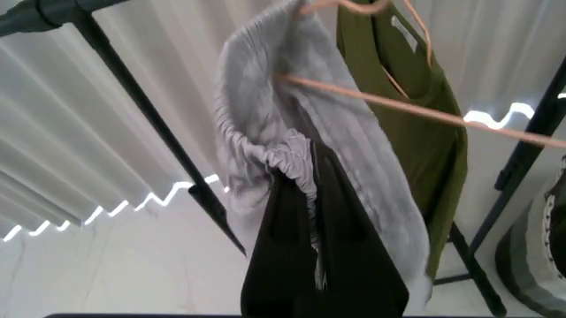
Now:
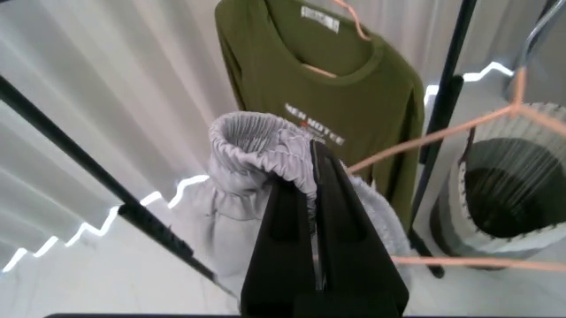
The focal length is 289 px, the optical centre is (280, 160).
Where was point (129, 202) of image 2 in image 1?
[198, 181]
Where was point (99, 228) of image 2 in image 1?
[163, 199]
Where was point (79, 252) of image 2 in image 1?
[144, 218]
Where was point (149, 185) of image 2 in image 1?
[210, 167]
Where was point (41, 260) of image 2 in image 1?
[113, 219]
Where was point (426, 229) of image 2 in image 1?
[490, 260]
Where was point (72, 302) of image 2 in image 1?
[134, 261]
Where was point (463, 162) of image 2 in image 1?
[552, 196]
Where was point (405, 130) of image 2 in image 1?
moved
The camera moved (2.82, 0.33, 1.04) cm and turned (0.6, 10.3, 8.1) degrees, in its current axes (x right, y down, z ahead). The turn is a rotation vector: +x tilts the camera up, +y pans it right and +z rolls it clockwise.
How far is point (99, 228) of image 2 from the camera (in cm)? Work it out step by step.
Match in image 1: (163, 199)
Lens distortion: small
With the camera's turn undone = (163, 199) rotated by (-0.6, -10.3, -8.1) degrees = (105, 228)
Parallax in x = 105 - 99 = 6 px, too small to triangulate
Estimated depth ≈ 148.9 cm
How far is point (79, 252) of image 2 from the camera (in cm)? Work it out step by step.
Match in image 1: (144, 218)
Lens distortion: small
With the camera's turn undone = (144, 218) rotated by (-0.6, -10.3, -8.1) degrees = (85, 252)
Parallax in x = 85 - 79 = 6 px, too small to triangulate
Estimated depth ≈ 143.2 cm
